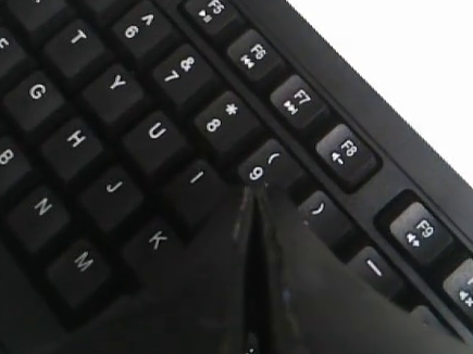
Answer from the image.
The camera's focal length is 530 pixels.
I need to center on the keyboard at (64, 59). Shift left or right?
Left
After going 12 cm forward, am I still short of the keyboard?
No
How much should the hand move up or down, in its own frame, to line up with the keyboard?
Up 3.0 cm
